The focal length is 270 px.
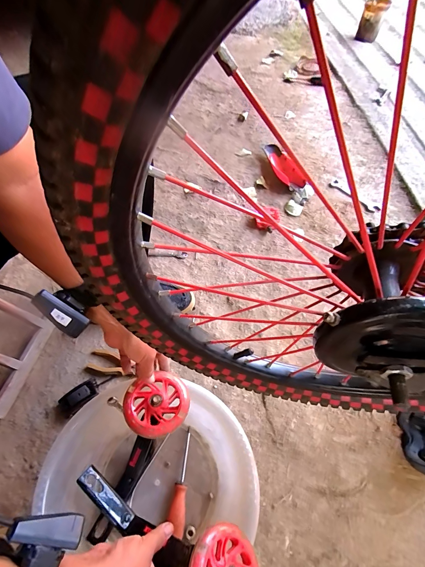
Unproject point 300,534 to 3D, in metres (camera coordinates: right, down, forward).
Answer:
(0.156, 0.448, 0.441)

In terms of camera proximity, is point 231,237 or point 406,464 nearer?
point 406,464

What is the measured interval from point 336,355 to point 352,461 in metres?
0.457

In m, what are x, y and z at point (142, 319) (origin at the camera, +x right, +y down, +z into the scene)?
(-0.075, 0.041, 0.280)

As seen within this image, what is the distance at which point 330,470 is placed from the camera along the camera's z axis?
0.499 metres

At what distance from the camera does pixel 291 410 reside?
0.557 metres

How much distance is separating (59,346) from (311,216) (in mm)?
808

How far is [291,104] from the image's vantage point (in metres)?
1.245

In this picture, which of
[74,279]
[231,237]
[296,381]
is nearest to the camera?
[74,279]

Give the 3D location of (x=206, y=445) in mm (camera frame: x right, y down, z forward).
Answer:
(-12, 333, 518)

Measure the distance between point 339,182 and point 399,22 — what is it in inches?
38.49

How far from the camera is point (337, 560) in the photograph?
42.3cm

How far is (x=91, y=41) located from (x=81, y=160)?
5.1 cm

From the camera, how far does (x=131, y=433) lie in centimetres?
53.6

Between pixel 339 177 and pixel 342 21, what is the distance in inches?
48.93

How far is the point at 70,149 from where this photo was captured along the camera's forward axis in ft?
0.447

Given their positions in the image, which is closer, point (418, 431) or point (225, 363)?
point (225, 363)

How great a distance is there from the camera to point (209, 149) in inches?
43.50

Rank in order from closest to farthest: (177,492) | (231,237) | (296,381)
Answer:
(296,381)
(177,492)
(231,237)

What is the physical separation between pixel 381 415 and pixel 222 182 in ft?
2.603

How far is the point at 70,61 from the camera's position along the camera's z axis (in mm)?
107

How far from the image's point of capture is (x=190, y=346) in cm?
32.8

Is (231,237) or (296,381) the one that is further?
(231,237)
